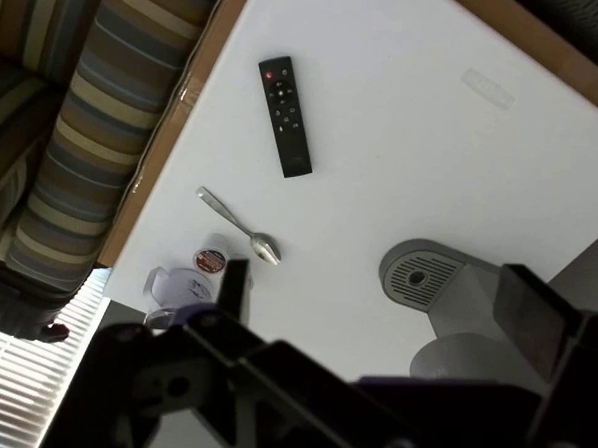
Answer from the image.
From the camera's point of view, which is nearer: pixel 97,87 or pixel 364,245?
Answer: pixel 97,87
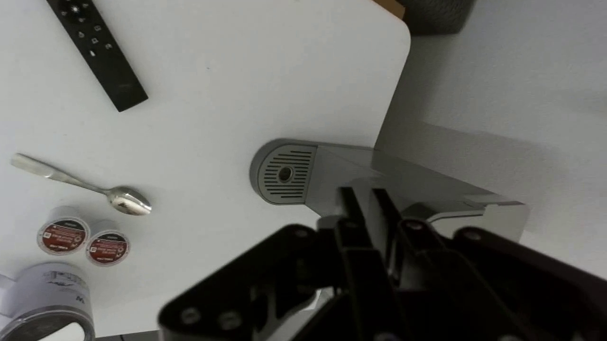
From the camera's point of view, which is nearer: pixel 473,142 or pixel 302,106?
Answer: pixel 302,106
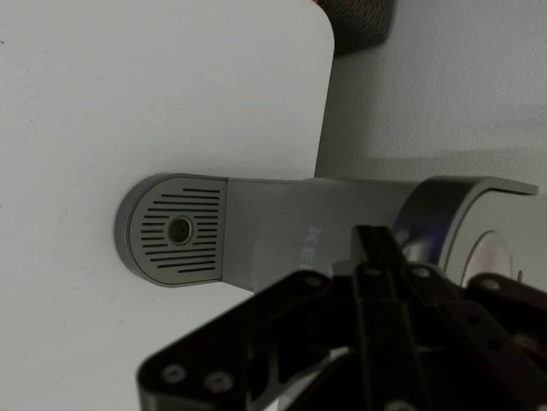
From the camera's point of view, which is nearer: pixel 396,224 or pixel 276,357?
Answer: pixel 276,357
